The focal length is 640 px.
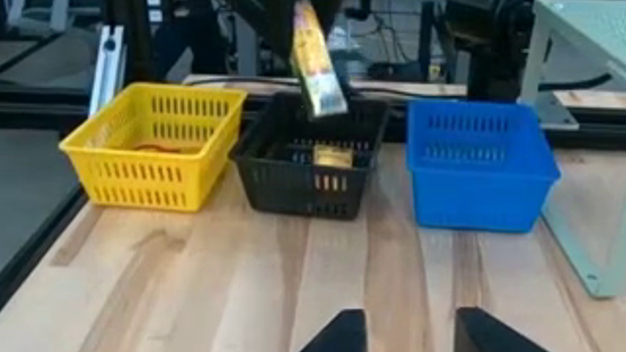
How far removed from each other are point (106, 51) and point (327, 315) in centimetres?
35.1

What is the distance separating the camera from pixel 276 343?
15.00 inches

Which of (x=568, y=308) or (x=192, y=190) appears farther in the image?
(x=192, y=190)

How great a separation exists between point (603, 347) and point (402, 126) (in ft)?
1.064

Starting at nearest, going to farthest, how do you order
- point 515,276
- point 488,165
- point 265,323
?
1. point 265,323
2. point 515,276
3. point 488,165

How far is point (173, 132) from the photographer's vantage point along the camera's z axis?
630mm

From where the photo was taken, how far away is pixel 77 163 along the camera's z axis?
1.651ft

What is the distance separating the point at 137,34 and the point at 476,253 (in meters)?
0.375

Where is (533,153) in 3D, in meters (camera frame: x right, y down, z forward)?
(0.184, -0.019, 0.525)

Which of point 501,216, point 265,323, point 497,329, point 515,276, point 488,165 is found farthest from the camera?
point 488,165

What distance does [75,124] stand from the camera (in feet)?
2.246

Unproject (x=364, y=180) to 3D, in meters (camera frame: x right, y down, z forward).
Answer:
(0.040, 0.004, 0.479)

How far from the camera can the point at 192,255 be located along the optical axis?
468mm

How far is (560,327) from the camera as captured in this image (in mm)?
389

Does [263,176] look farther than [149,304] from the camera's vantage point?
Yes

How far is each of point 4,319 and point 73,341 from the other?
5.2 cm

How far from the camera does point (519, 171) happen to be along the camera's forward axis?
553 mm

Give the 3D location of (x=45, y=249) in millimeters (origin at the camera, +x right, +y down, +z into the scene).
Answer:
(-193, 54, 477)

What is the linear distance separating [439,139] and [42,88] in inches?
17.05

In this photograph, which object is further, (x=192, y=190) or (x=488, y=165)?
(x=488, y=165)

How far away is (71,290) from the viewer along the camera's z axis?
0.430 meters

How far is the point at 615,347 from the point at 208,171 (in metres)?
0.325

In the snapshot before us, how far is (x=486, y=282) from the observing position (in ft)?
1.422
